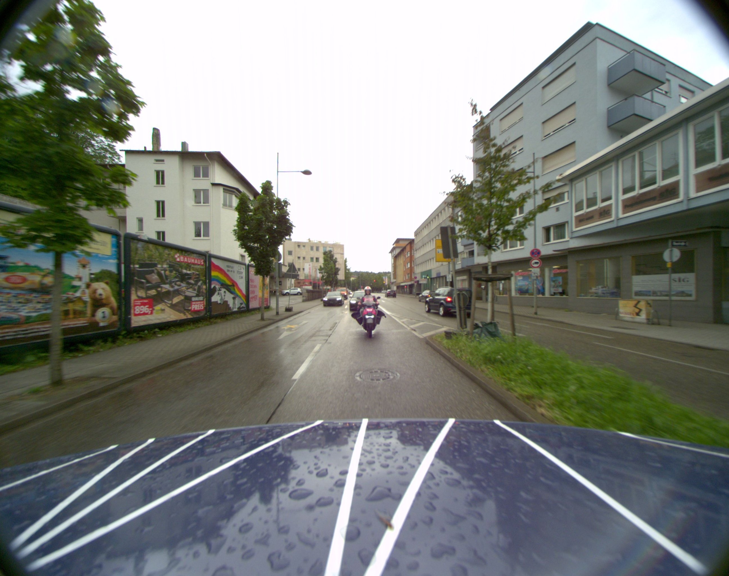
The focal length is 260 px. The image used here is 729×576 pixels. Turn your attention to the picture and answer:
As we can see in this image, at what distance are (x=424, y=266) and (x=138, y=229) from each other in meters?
44.3

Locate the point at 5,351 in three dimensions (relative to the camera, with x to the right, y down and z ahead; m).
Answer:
(-6.71, 1.14, 4.76)

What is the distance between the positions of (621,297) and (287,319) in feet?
62.1

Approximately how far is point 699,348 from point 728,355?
0.86 meters

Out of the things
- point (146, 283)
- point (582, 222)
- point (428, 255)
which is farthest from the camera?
point (428, 255)

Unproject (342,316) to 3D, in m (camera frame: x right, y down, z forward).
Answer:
(-1.43, 1.58, 15.83)

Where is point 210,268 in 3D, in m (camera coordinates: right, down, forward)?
(-6.84, -0.97, 11.28)

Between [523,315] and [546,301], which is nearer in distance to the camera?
[523,315]

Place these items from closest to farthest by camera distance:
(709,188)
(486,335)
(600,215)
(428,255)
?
1. (486,335)
2. (709,188)
3. (600,215)
4. (428,255)

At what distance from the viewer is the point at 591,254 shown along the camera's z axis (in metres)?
15.6

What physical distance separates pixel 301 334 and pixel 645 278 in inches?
692

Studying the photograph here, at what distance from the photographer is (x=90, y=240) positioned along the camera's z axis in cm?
431

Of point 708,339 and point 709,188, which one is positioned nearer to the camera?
point 708,339

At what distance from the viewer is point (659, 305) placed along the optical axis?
12.8 m

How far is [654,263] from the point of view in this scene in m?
14.8

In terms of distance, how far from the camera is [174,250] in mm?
9010

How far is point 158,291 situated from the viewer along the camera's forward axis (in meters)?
8.34

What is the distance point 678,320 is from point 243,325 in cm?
2052

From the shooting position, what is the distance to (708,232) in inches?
435

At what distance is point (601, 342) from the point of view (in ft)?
27.5

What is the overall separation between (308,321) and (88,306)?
8736 millimetres

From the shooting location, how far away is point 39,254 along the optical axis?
3863mm
